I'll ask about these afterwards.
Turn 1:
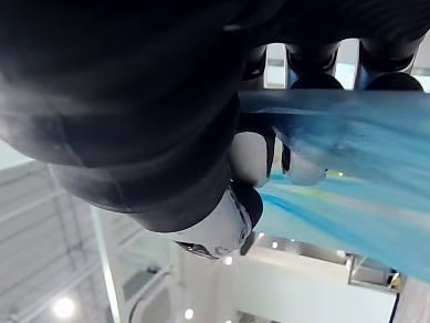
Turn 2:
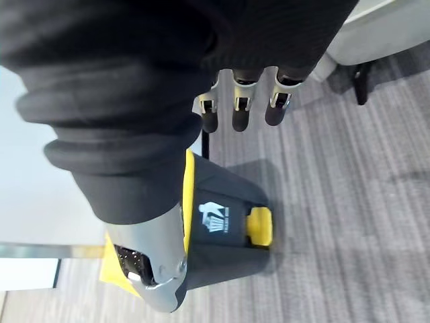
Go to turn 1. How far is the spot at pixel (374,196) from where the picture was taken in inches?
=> 4.1 inches
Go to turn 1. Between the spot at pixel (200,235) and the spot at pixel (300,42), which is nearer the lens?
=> The spot at pixel (300,42)
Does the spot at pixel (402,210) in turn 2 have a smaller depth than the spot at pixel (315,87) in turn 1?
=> No
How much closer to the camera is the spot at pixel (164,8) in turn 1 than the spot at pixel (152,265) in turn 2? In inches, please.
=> 0.9 inches
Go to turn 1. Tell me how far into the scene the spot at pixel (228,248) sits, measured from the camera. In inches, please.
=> 4.5 inches
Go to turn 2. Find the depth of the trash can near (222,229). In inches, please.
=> 19.0 inches
